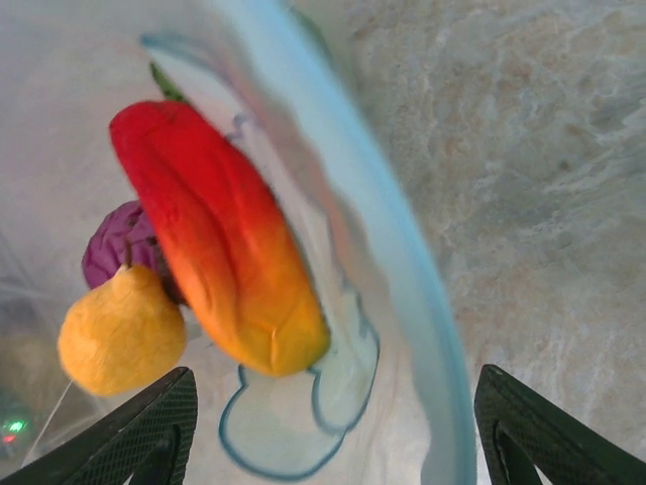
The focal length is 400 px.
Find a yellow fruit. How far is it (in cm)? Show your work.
Pixel: (122, 337)
Edges: (70, 376), (170, 300)
Span in the image = √((170 - 70)² + (376 - 300)²) = 126 px
Actual span ≈ 5.3 cm
Depth = focal length × actual span / span in the image = 400 × 5.3 / 126 = 16.8 cm
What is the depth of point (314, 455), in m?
0.224
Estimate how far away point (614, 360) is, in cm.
16.7
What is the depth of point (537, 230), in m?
0.188
